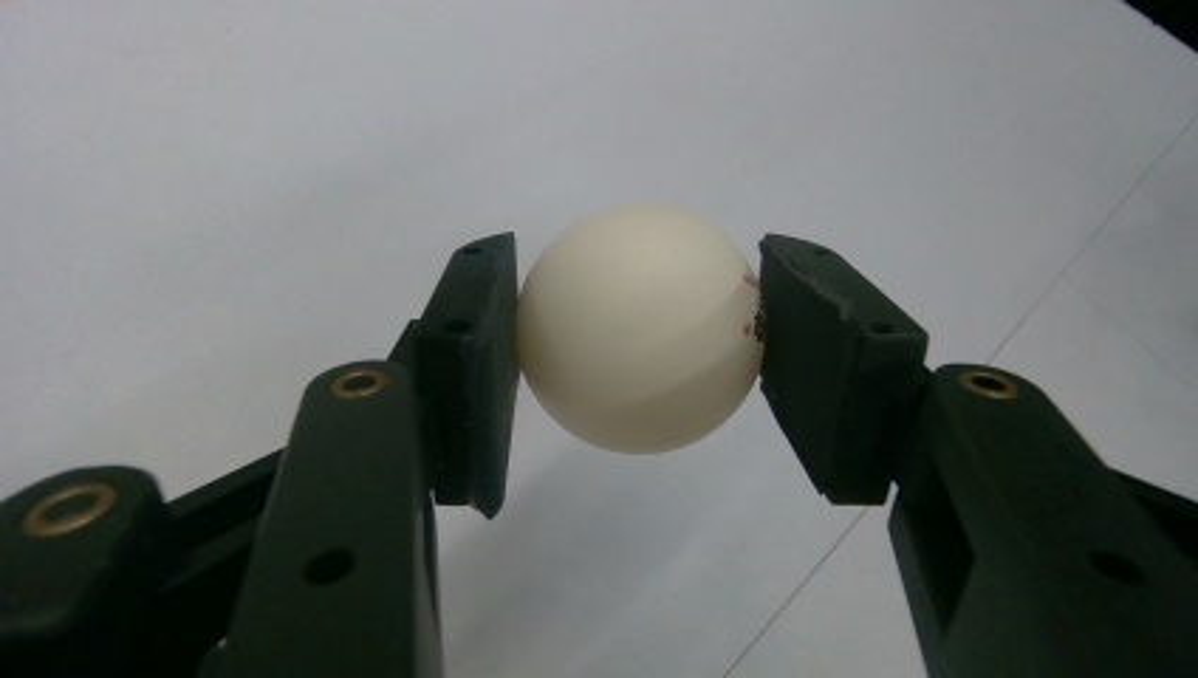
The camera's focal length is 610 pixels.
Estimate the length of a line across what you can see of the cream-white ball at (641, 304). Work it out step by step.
Real size: about 4.5 cm
Edges: (641, 207), (641, 453)
Size in the image = 453 - 207 = 246 px
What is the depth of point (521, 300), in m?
0.114
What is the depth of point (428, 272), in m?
0.185
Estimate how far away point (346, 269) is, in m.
0.180
